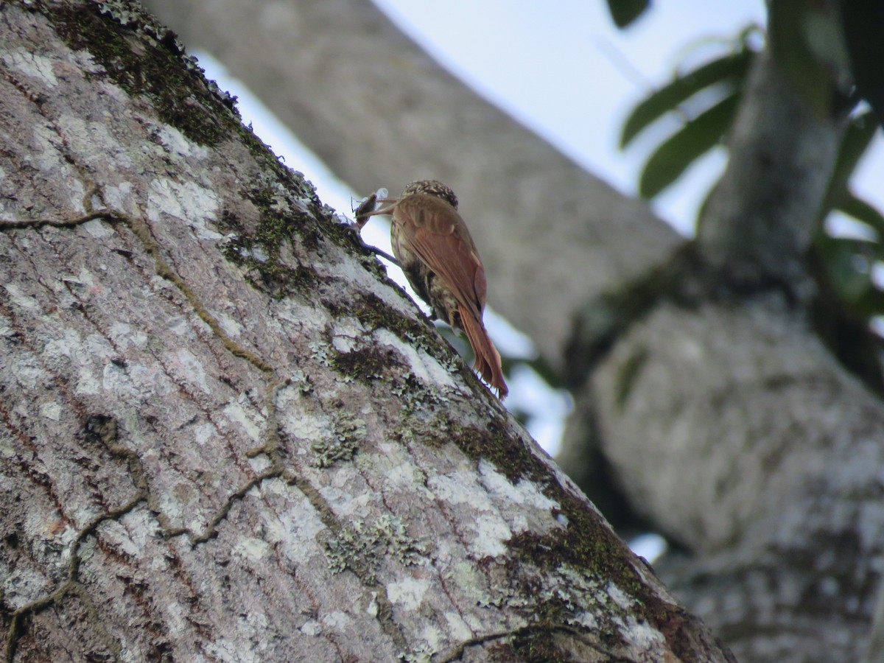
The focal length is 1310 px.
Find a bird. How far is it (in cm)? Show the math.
Pixel: (441, 264)
Edges: (404, 190), (507, 393)
Apparent size = sqrt((507 - 404)^2 + (393 - 190)^2) = 228 px
True size: about 17.0 cm
Depth = focal length * true size / apparent size = 1310 * 17.0 / 228 = 97.7 cm
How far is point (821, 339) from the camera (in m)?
1.345
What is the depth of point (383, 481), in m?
0.645
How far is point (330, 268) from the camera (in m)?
0.704
